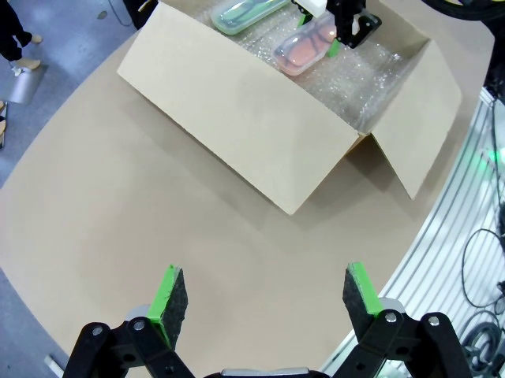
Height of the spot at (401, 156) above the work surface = 0.086 m
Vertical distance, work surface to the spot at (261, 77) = 0.094 m
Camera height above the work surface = 0.387 m
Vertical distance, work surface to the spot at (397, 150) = 0.091 m
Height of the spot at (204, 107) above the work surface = 0.059 m
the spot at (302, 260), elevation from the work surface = 0.000 m
